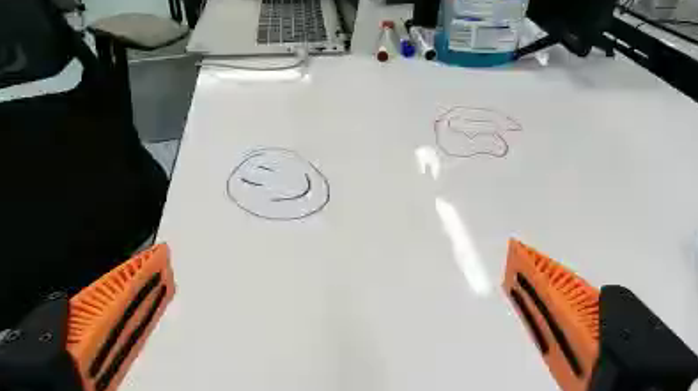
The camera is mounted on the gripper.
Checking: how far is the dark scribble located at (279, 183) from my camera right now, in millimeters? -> The camera sees the dark scribble located at (279, 183) at a depth of 383 mm.
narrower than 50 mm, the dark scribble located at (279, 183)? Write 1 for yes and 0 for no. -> 0
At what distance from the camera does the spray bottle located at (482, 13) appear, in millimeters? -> The spray bottle located at (482, 13) sits 530 mm from the camera.
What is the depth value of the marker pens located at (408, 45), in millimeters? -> The marker pens located at (408, 45) is at a depth of 599 mm.
